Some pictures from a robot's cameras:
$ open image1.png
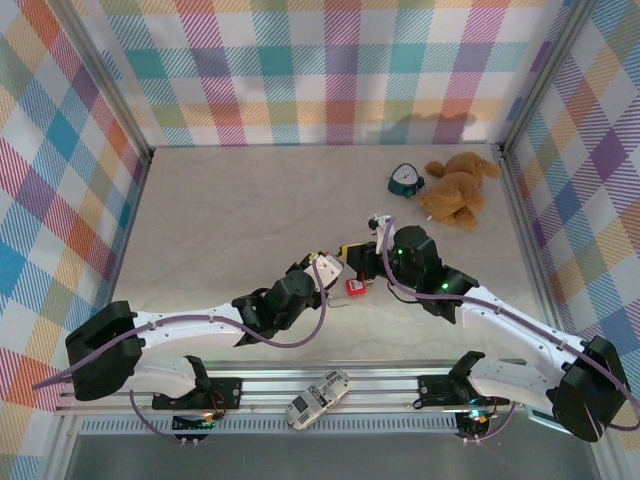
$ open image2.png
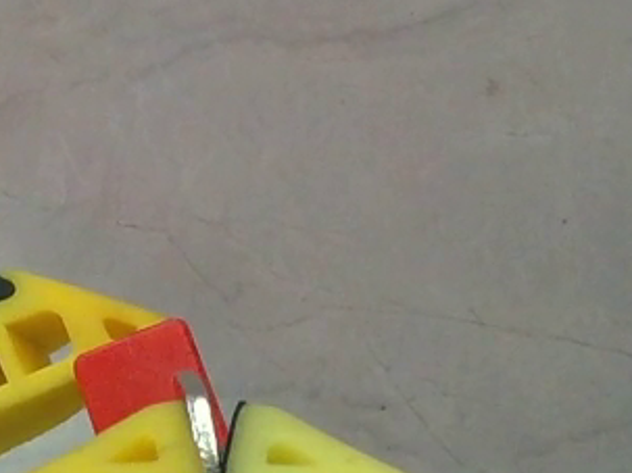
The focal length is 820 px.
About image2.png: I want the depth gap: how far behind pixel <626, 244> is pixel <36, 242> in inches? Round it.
approx. 6 inches
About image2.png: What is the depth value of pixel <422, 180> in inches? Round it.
approx. 14 inches
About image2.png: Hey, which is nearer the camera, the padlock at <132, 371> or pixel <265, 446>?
pixel <265, 446>
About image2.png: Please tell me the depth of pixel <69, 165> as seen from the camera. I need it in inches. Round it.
approx. 18 inches
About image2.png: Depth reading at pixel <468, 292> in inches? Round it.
approx. 13 inches
